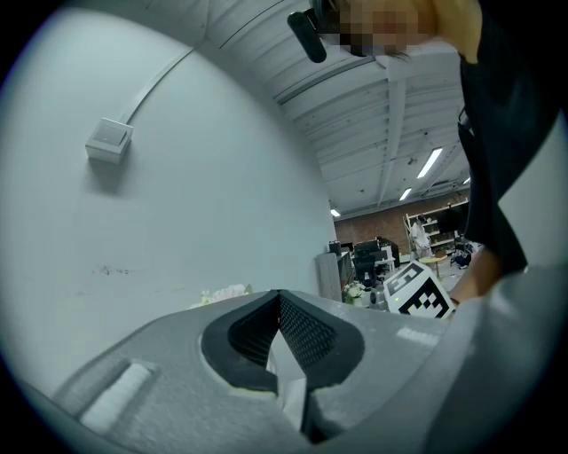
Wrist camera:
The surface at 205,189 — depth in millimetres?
Roughly 348 mm.

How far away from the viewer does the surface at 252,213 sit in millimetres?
Roughly 504 mm.

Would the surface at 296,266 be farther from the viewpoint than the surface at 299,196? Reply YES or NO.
NO.

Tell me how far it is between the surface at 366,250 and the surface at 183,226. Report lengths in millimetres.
Roughly 3057 mm.

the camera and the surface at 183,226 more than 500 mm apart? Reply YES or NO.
NO.

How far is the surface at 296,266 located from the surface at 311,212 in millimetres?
Roughly 517 mm.

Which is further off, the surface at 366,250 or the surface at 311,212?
The surface at 366,250.

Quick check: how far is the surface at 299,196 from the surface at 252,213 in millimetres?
Roughly 506 mm.

